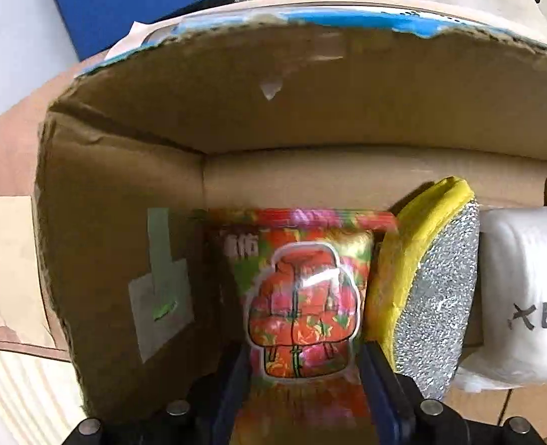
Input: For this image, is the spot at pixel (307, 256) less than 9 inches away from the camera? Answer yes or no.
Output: yes
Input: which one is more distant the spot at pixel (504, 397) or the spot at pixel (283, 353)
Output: the spot at pixel (504, 397)
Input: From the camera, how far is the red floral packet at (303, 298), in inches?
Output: about 4.5 inches
